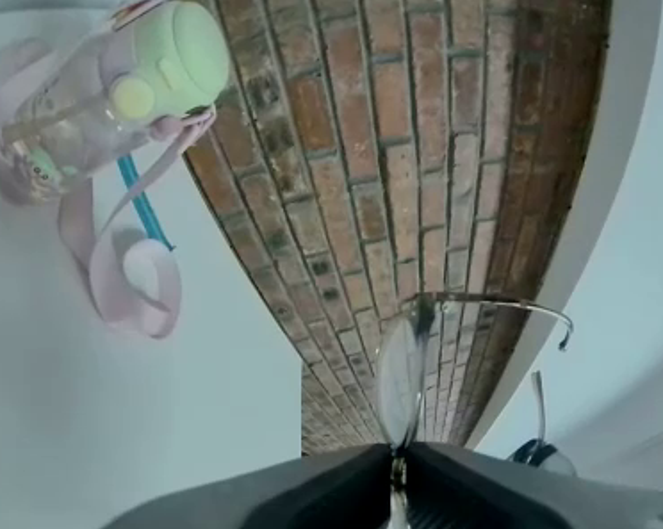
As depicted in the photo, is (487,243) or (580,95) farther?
(487,243)

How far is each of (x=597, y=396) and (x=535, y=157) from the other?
1338 mm

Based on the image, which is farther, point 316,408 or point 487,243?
point 316,408

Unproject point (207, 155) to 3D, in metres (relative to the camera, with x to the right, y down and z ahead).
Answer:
(-0.196, -0.171, 0.422)

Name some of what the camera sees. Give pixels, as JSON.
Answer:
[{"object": "lens", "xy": [403, 367]}]

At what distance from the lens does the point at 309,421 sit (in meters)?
1.058

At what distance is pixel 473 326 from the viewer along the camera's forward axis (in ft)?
2.388

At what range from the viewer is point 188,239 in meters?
0.405

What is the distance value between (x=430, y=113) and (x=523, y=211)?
294 mm

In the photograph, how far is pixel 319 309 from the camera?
63.6 centimetres

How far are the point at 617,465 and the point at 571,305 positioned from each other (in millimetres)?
1967

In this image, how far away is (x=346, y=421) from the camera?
1.090 meters

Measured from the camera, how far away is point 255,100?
379 mm

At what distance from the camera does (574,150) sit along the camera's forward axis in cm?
39.0

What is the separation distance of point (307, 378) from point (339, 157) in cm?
67.4

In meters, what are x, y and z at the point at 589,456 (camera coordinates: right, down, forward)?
(1.944, 1.455, 1.118)

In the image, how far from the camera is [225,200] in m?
0.468

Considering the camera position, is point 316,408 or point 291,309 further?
point 316,408
